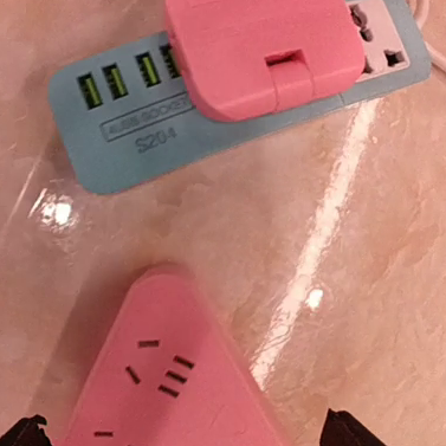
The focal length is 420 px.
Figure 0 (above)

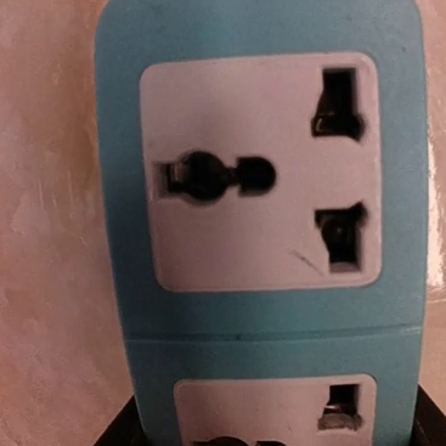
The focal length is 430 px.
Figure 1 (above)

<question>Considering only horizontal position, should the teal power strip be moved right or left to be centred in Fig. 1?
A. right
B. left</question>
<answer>B.</answer>
